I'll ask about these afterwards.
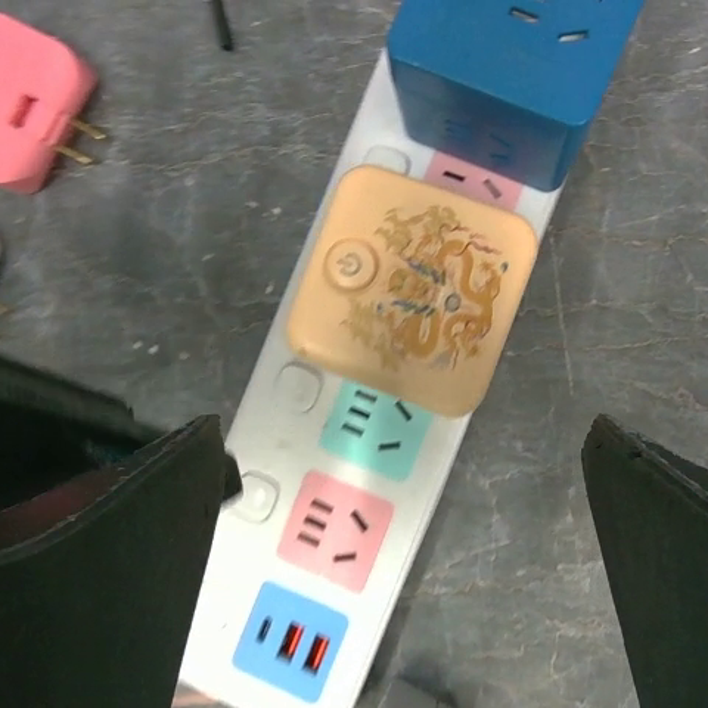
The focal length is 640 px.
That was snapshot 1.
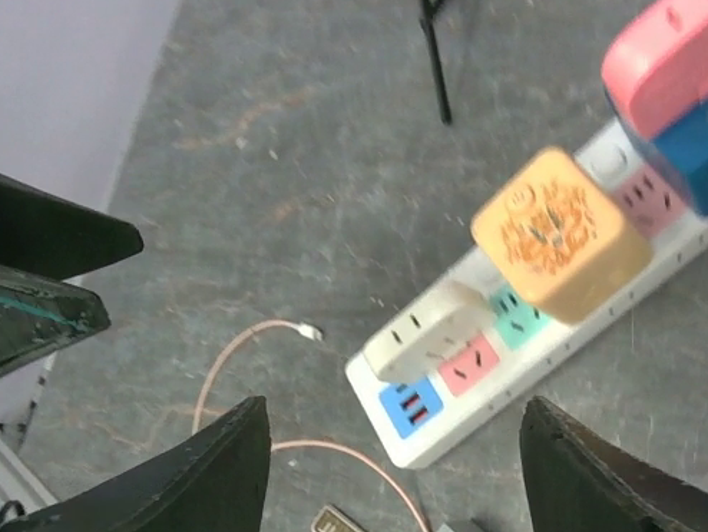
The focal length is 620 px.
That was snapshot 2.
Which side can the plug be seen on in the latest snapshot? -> right
